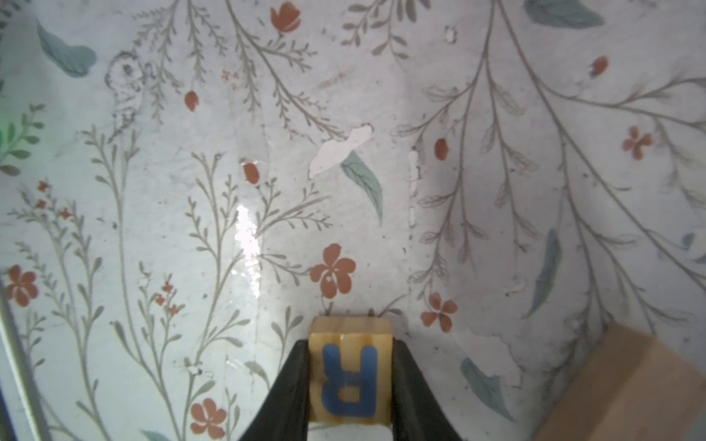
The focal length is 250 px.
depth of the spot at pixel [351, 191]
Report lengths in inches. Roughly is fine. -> 4 in
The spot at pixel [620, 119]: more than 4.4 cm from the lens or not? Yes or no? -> yes
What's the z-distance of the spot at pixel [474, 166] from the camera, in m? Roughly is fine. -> 0.10 m
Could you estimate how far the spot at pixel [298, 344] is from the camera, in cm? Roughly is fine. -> 9 cm
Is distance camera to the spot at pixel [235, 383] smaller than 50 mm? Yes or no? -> no
